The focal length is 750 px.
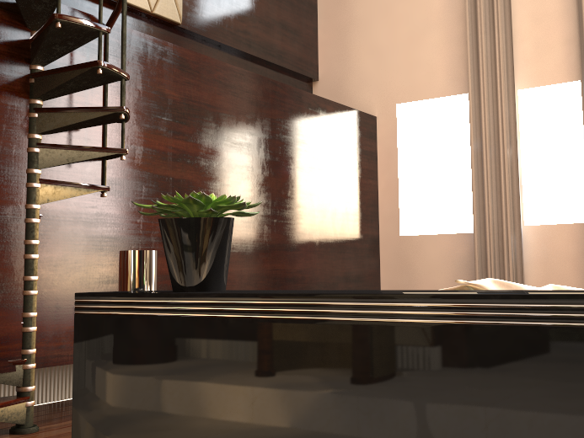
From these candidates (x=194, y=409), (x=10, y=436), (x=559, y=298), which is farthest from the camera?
(x=10, y=436)

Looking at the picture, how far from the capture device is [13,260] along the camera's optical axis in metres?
3.44

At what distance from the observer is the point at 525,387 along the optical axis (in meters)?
1.03

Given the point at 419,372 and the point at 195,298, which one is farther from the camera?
the point at 195,298

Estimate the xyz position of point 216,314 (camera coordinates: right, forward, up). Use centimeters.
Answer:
(-14, 135, -17)

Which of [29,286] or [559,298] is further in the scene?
[29,286]

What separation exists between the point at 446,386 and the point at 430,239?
5.11 metres

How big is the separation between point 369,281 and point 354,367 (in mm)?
5059

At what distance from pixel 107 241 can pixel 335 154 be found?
2435 millimetres

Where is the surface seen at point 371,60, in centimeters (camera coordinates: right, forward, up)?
(70, 654, 140)

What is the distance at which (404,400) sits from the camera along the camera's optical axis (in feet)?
3.72

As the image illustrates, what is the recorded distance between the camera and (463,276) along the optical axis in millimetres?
5948

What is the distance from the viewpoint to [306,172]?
5.50 m

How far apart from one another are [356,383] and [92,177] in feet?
9.60

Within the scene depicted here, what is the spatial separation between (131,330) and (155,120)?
2.91m

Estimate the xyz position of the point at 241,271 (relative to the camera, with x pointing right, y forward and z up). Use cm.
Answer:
(-32, 481, -34)

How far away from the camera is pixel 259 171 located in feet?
16.5

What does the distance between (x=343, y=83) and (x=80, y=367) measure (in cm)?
543

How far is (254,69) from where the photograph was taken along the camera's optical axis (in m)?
6.14

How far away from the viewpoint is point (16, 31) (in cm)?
351

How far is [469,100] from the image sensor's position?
5881 mm

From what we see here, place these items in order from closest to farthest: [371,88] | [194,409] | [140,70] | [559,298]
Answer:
[559,298], [194,409], [140,70], [371,88]

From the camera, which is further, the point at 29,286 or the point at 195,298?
the point at 29,286
